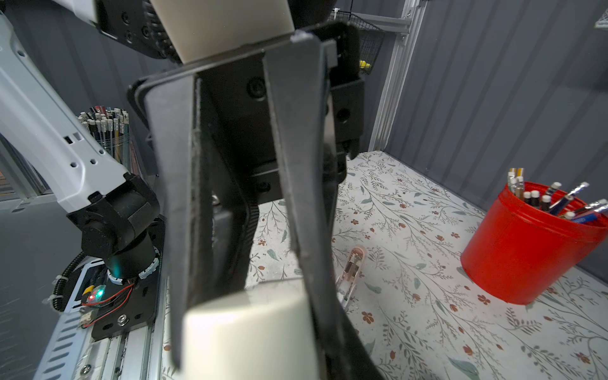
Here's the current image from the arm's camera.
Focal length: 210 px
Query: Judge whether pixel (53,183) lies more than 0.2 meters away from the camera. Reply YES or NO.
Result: YES
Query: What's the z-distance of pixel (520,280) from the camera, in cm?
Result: It's roughly 31.9 centimeters from the lens.
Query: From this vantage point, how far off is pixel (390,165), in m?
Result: That's 0.714 meters.
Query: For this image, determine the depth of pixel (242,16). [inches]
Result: 3.2 inches or so.
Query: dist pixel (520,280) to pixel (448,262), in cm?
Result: It comes to 9.4 centimeters.
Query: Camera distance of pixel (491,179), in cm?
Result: Looks like 54.6 centimeters.
